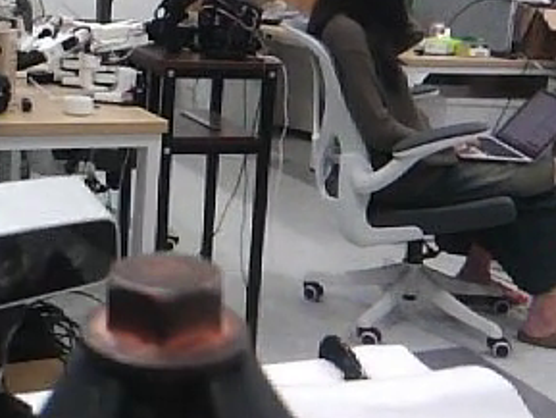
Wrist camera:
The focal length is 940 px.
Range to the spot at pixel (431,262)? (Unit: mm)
The spot at pixel (431,262) sits about 3165 millimetres away.
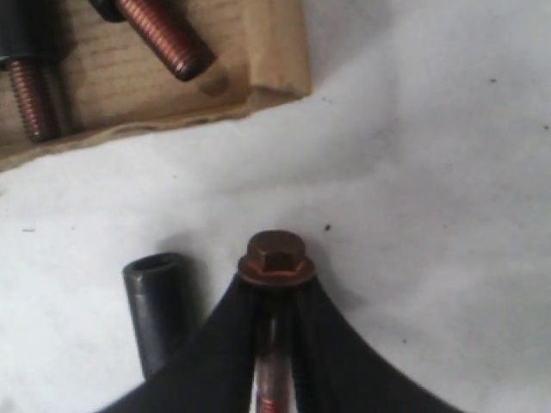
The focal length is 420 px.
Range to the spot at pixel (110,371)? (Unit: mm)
The spot at pixel (110,371) sits about 148 millimetres away.
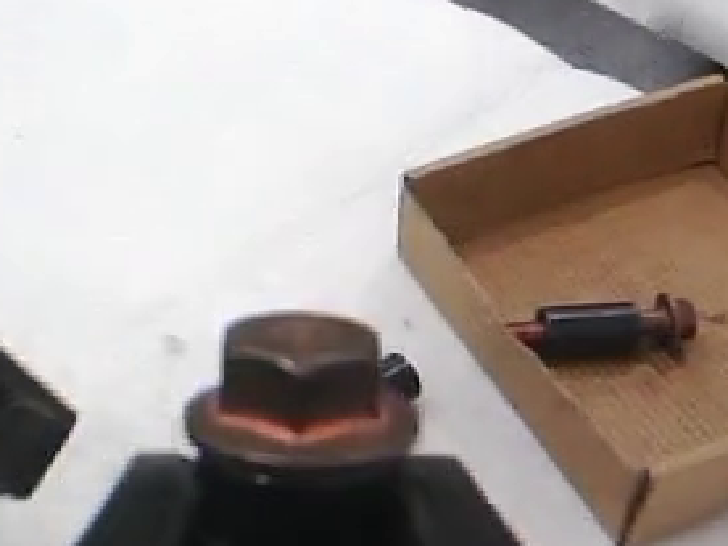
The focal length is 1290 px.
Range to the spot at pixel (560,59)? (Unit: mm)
The spot at pixel (560,59) sits about 610 millimetres away.
